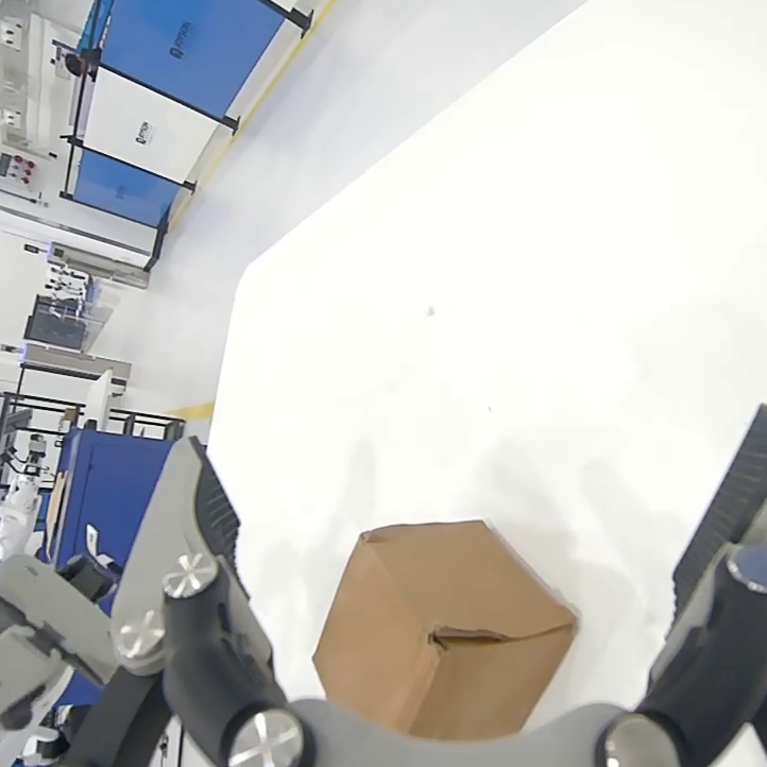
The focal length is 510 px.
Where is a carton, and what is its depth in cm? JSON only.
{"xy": [443, 625], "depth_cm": 20.8}
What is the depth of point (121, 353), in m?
5.592
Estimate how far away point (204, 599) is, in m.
0.079
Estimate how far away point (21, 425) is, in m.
3.038
